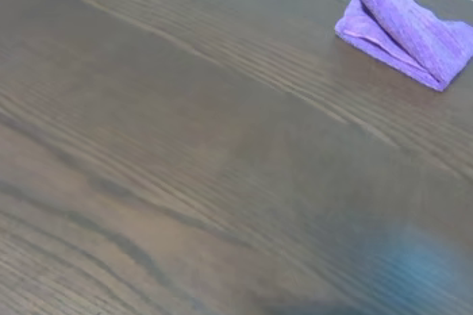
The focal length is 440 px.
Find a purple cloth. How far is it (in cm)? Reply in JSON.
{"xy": [423, 45], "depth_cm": 51.7}
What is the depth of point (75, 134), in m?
0.426
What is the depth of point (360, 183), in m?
0.434
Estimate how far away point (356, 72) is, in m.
0.525
